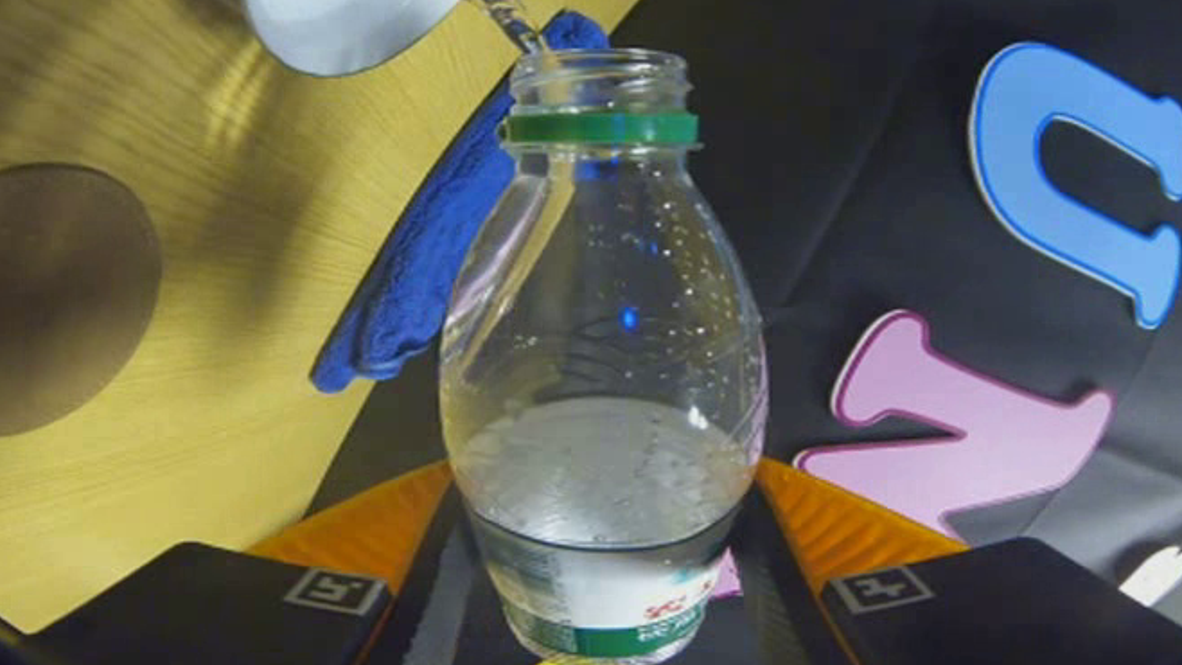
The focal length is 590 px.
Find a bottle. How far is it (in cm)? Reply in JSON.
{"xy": [604, 358], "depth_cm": 9.6}
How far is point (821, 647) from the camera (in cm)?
6.9
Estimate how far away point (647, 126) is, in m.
0.093
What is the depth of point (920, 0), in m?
0.544
